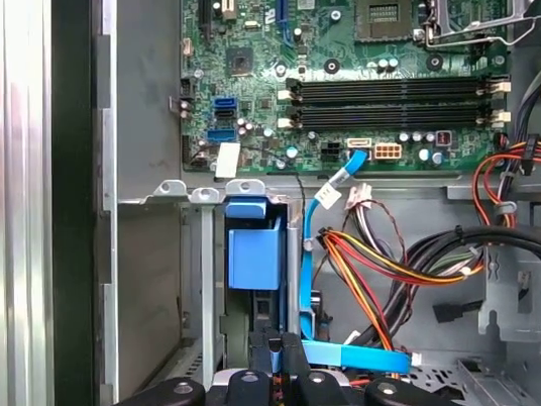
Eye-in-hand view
nearer to lens (pixel x=438, y=126 / the bracket at x=254, y=251): the bracket at x=254, y=251
range to pixel x=155, y=61: 280 mm
pixel x=62, y=225 range from camera: 168 mm
farther object (pixel x=7, y=48 | pixel x=160, y=116): pixel x=7, y=48
